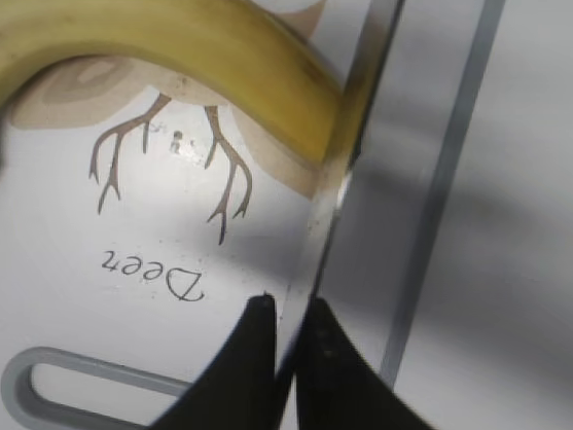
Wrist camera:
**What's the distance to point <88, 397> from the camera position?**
0.235 m.

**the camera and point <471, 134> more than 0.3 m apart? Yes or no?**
No.

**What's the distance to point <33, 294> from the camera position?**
0.223 m.

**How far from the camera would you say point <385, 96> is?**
0.210 m.

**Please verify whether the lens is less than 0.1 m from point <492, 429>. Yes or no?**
No.

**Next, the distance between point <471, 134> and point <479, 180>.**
0.020 m.

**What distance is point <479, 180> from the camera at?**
0.220 m.

